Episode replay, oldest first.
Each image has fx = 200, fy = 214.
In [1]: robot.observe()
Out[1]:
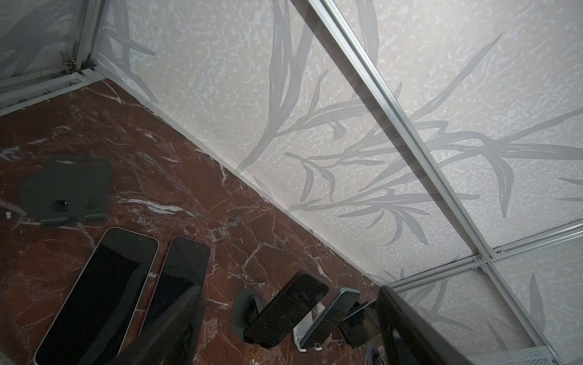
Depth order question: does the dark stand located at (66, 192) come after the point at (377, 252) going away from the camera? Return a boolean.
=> false
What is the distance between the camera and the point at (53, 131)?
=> 12.3 inches
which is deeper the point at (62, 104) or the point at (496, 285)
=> the point at (496, 285)
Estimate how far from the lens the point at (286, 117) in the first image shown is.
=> 19.6 inches
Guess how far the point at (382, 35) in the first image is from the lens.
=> 15.3 inches
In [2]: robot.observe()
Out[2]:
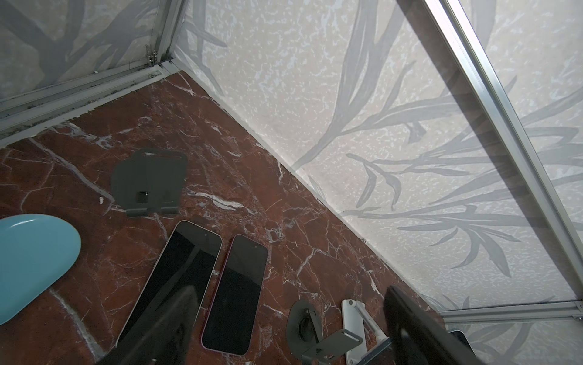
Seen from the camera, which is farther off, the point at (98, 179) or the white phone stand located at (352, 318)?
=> the white phone stand located at (352, 318)
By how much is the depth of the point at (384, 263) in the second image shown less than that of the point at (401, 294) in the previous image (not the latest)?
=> 9.2 inches
